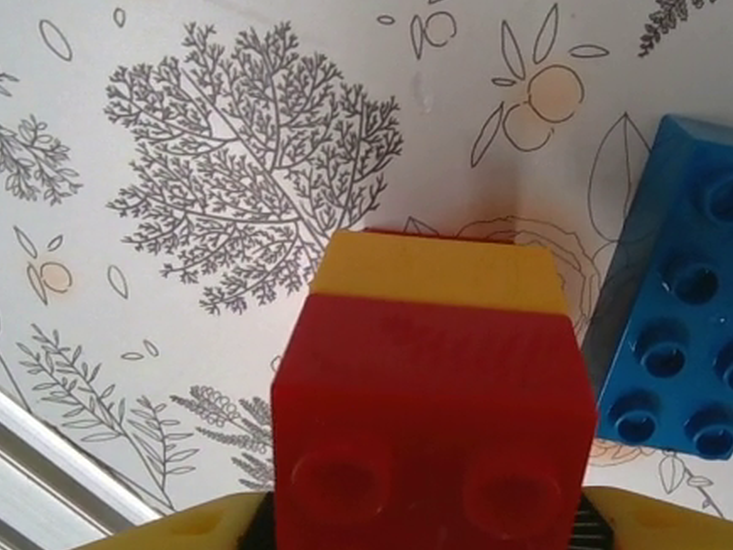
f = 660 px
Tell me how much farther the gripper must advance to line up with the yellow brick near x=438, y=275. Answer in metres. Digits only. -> 0.013
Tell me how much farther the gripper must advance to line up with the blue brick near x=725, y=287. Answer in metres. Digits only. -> 0.035
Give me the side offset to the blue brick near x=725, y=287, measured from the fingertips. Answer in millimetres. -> right 54
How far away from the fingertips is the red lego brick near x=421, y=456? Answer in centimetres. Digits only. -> 2.8
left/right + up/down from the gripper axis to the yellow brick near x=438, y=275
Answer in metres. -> right 0.002 / up 0.032
